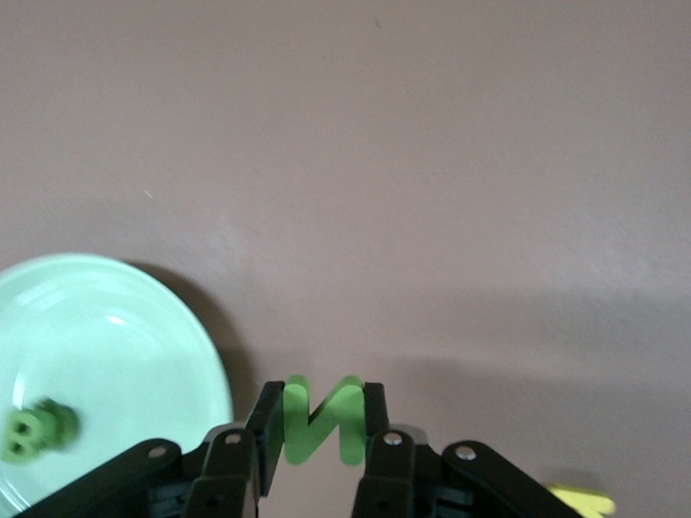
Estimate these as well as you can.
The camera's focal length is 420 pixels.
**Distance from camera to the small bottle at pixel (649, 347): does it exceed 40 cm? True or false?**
No small bottle in view, so I can't say.

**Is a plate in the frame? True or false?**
True

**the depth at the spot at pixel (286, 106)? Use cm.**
In this image, the depth of the spot at pixel (286, 106) is roughly 27.3 cm.

